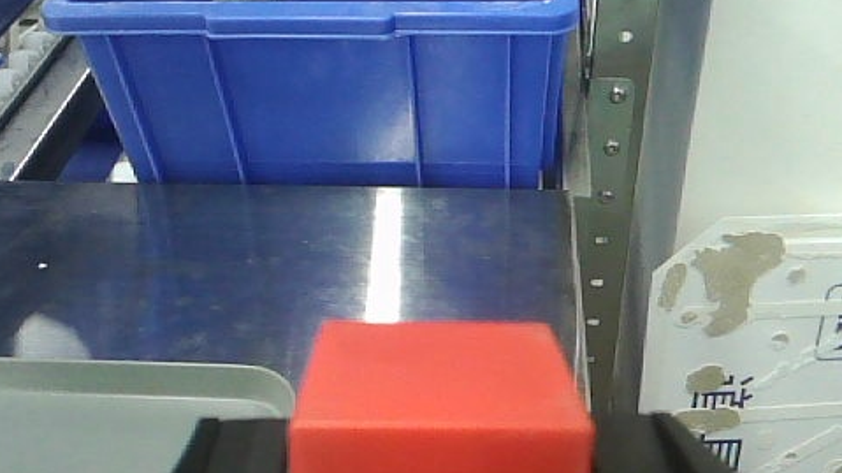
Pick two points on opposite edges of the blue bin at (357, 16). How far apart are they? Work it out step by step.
Actual size ≈ 34.1 cm
Edge pixels: (46, 16), (577, 16)
Size in the image = 577 − 46 = 531 px
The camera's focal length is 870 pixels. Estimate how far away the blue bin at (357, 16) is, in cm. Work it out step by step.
Depth = focal length × actual size ÷ size in the image = 870 × 34.1 ÷ 531 = 55.9 cm
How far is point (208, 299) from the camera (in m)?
0.535
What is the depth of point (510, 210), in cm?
59.8
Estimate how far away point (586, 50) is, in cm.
72.5
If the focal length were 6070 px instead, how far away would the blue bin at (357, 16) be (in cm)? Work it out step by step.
Depth = focal length × actual size ÷ size in the image = 6070 × 34.1 ÷ 531 = 389.8 cm
